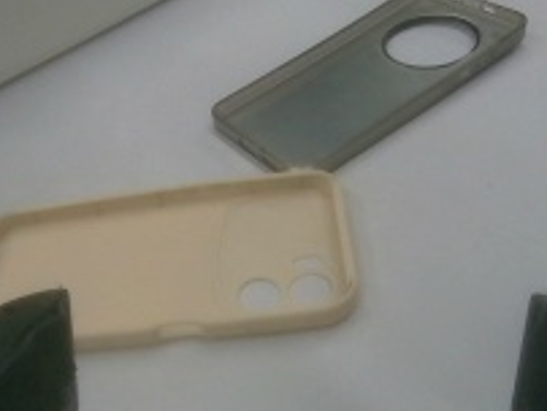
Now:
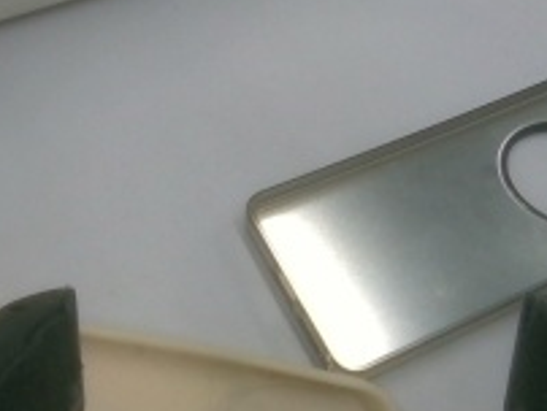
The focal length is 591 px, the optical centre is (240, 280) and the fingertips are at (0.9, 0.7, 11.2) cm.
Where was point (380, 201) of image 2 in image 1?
[304, 88]
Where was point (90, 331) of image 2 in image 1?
[124, 198]
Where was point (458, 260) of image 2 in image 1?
[364, 103]
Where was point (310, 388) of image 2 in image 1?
[279, 191]
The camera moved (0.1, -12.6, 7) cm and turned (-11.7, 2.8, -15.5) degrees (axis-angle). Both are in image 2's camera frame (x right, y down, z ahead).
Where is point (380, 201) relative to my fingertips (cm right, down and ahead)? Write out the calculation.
Match in image 1: (304, 88)
Lens distortion: small
Corrected for the turn = (304, 88) rotated by (11.7, -2.8, 15.5) degrees = (350, -30)
Parallax in y = -30 - 201 = -231 px
Pixels from centre = -30 - 280 = -310 px
Depth = (focal length * move down - pixels from centre * move ahead) / parallax = (591 * (-12.6) - (-310) * 7) / (-231) = (-7446.6 - (-2170)) / (-231) = -5276.6 / (-231) = 22.8 cm
Right of the camera = (x - centre x) * depth / focal length = (380 - 240) * 22.8 / 591 = 5.4 cm
Down from the camera = (y - centre y) * depth / focal length = (201 - 280) * 22.8 / 591 = -3.0 cm
From the fingertips = (right, down, depth) - fingertips = (5.4, -3.0, 22.8) - (0.9, 0.7, 11.2) = (4.5, -3.7, 11.6) cm
Between the fingers? no
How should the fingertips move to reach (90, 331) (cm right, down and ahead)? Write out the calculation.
Match in image 1: (124, 198)
Lens distortion: small
Corrected for the turn = (124, 198) rotated by (11.7, -2.8, 15.5) degrees = (131, 35)
Parallax in y = 35 - 331 = -296 px
Pixels from centre = 35 - 280 = -245 px
Depth = (focal length * move down - pixels from centre * move ahead) / parallax = (591 * (-12.6) - (-245) * 7) / (-296) = (-7446.6 - (-1715)) / (-296) = -5731.6 / (-296) = 19.4 cm
Right of the camera = (x - centre x) * depth / focal length = (90 - 240) * 19.4 / 591 = -4.9 cm
Down from the camera = (y - centre y) * depth / focal length = (331 - 280) * 19.4 / 591 = 1.7 cm
From the fingertips = (right, down, depth) - fingertips = (-4.9, 1.7, 19.4) - (0.9, 0.7, 11.2) = (-5.8, 1.0, 8.2) cm
Between the fingers? no
